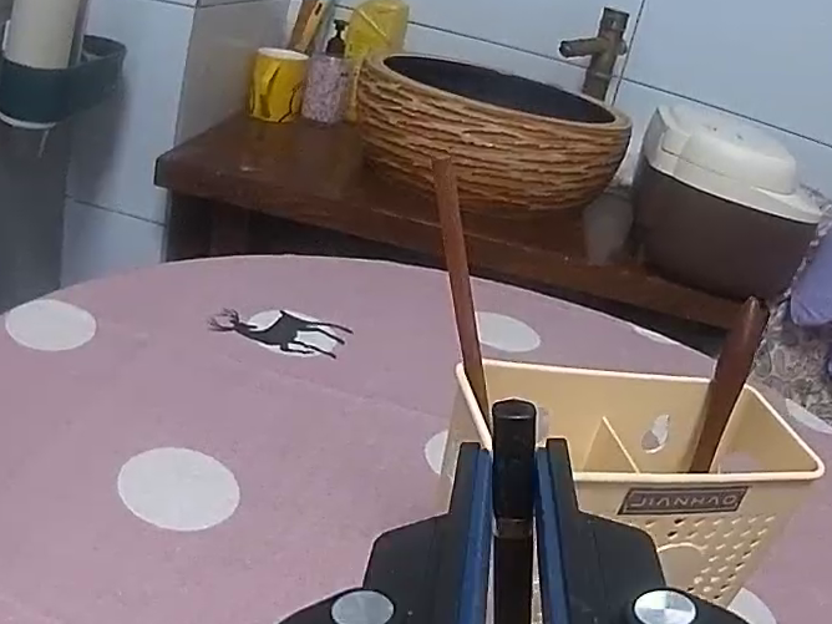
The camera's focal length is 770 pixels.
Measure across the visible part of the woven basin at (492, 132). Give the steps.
True span ≈ 35.5 cm
Edge pixels: (351, 104), (611, 176)
Apparent span = √((611 − 351)² + (176 − 104)²) = 270 px
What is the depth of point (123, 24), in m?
0.864
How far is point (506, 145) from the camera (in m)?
0.896
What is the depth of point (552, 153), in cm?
91.7
